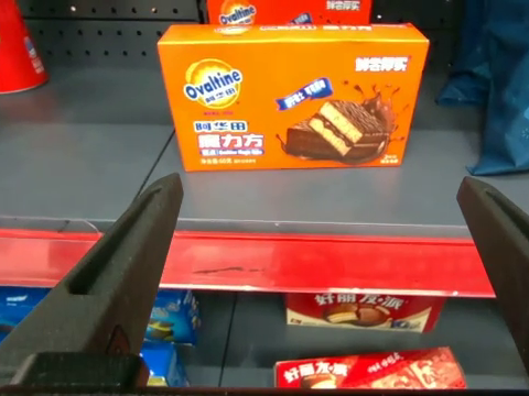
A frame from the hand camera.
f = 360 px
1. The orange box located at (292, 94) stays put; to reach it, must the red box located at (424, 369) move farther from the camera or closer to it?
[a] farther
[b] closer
[b]
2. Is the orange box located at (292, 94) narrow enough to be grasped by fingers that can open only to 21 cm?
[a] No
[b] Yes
[b]
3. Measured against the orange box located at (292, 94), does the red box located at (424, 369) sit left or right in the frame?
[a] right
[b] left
[a]
